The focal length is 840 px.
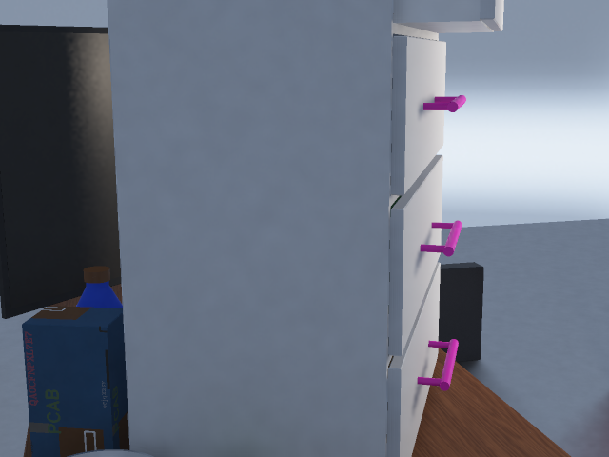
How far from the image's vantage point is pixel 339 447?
79.4cm

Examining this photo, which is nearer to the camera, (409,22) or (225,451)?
(409,22)

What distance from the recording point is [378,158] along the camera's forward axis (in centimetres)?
73.2

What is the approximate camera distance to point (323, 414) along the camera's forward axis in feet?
2.597

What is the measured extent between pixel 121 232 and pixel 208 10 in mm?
225

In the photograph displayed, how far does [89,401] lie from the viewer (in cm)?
86.6

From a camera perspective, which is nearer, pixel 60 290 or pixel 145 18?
pixel 145 18

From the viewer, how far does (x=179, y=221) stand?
0.788m

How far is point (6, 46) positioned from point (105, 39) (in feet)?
0.560

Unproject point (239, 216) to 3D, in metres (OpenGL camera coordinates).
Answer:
(-0.060, 0.011, -0.773)

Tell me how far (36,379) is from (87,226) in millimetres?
374

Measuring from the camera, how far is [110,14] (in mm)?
764

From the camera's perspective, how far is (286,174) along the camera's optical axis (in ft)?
2.474

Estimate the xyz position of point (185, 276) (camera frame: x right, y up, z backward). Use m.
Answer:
(-0.113, -0.046, -0.798)

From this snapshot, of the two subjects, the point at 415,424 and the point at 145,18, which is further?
the point at 415,424

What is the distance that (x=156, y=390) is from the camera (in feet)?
2.722

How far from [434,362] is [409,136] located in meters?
0.472

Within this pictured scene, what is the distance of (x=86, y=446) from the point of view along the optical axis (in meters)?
0.877

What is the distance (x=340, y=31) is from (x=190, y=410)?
0.388 m

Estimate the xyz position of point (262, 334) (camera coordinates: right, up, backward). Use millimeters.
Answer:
(-40, -99, -790)

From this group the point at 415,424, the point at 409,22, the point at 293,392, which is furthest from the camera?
the point at 415,424

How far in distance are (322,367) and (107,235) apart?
0.563 metres

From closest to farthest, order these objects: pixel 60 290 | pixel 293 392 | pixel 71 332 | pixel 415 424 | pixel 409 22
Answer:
pixel 409 22, pixel 293 392, pixel 71 332, pixel 415 424, pixel 60 290
